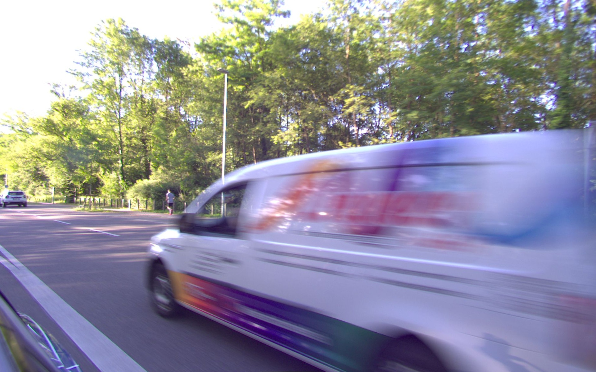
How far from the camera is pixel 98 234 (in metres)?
11.3

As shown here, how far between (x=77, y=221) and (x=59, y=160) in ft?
92.1

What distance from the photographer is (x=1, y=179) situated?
75471mm

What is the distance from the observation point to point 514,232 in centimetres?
144

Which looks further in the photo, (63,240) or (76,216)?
(76,216)

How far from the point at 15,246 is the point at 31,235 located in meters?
2.48

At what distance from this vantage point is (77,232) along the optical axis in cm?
1179

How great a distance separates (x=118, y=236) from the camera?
10.5 meters

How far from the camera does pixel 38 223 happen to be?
15.3 m

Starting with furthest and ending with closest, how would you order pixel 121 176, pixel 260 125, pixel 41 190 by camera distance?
1. pixel 41 190
2. pixel 121 176
3. pixel 260 125

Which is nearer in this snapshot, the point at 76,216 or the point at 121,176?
the point at 76,216

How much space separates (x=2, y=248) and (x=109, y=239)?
253 centimetres

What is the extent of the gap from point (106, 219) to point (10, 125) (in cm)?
6295

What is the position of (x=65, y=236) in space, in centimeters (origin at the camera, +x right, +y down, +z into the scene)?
(-794, 174, 1079)

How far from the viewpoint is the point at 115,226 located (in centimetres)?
1410

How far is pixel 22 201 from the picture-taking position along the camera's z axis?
2932 cm

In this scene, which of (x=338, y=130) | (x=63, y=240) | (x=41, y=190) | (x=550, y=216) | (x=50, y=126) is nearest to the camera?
(x=550, y=216)

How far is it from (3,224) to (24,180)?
56727 millimetres

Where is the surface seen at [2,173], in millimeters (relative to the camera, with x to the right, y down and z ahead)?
(-59081, -2232, 62869)

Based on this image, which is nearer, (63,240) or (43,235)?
(63,240)

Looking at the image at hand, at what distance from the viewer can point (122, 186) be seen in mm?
33069

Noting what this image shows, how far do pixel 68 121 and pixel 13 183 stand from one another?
39.5 meters

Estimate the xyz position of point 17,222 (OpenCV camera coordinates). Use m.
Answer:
(-13.76, 1.84, 15.44)
